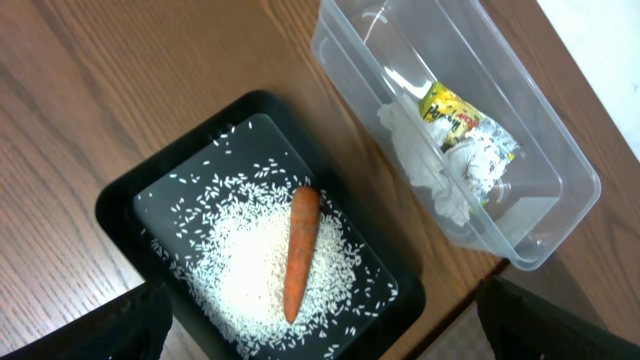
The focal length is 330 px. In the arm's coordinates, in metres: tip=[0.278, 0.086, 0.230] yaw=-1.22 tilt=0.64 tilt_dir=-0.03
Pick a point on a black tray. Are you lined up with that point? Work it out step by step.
Black tray: at (121, 206)
Where the gripper would land if it went straight down: (257, 244)
Gap right in the image ≈ -0.123 m
Gap up in the image ≈ 0.033 m
Image right, in the arm's axes = (cos(yaw), sin(yaw)) = (cos(-1.22), sin(-1.22)) = (0.344, -0.939)
Image up, in the arm's axes = (-sin(yaw), cos(yaw)) = (0.939, 0.344)
Move = gap right × image right + gap up × image up = -0.123 × (0.344, -0.939) + 0.033 × (0.939, 0.344) = (-0.011, 0.127) m
Target = tip + move = (0.278, 0.086) + (-0.011, 0.127) = (0.267, 0.213) m
Length of the move = √((-0.011)² + 0.127²) = 0.127 m
Lined up (within 0.02 m)? 0.127 ≥ 0.02, so no
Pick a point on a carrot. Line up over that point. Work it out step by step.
Carrot: at (305, 205)
Where the gripper would land if it went straight down: (257, 244)
Gap right in the image ≈ 0.041 m
Gap up in the image ≈ 0.037 m
Image right, in the arm's axes = (cos(yaw), sin(yaw)) = (cos(-1.22), sin(-1.22)) = (0.344, -0.939)
Image up, in the arm's axes = (-sin(yaw), cos(yaw)) = (0.939, 0.344)
Move = gap right × image right + gap up × image up = 0.041 × (0.344, -0.939) + 0.037 × (0.939, 0.344) = (0.049, -0.026) m
Target = tip + move = (0.278, 0.086) + (0.049, -0.026) = (0.327, 0.060) m
Length of the move = √(0.049² + (-0.026)²) = 0.055 m
Already lined up (within 0.02 m)? 0.055 ≥ 0.02, so no
